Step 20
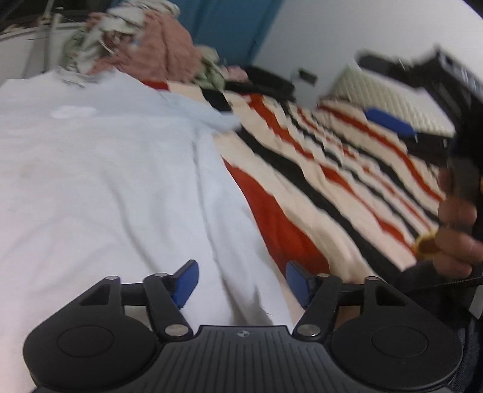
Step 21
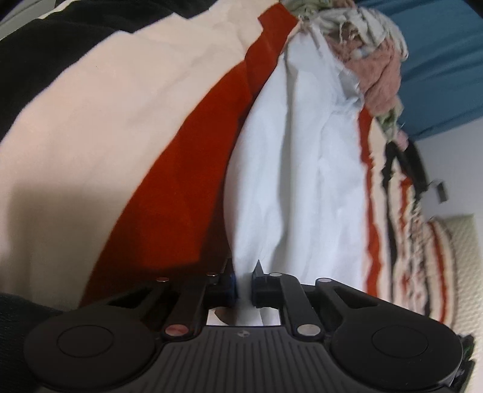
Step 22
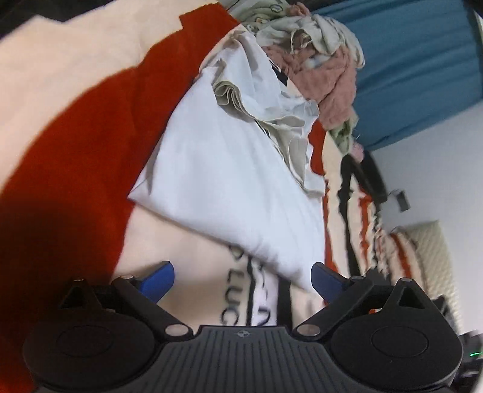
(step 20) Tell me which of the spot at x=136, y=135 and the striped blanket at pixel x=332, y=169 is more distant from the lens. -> The striped blanket at pixel x=332, y=169.
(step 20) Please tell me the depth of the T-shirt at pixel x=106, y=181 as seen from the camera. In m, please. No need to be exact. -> Around 0.23 metres.
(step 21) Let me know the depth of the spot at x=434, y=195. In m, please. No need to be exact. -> Around 1.37 metres.
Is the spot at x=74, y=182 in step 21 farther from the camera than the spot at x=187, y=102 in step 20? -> No.
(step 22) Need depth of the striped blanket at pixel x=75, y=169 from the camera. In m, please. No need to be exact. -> Around 0.11 metres.
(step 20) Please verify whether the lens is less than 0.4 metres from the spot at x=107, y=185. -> Yes.
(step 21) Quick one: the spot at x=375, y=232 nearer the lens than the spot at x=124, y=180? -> No.
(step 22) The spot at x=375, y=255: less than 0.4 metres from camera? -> No.
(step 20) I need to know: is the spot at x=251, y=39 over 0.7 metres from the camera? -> Yes.
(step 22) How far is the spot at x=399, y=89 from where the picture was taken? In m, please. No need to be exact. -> Around 1.33 metres.
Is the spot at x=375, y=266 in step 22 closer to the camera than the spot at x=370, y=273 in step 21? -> No.
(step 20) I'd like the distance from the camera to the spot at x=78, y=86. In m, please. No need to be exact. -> Around 0.39 metres.
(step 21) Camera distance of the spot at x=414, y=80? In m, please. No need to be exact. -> Around 1.19 metres.
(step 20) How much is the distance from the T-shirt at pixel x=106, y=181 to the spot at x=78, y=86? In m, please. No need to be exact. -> Around 0.41 metres.
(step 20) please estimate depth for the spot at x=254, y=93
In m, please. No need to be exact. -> Around 1.30 metres.
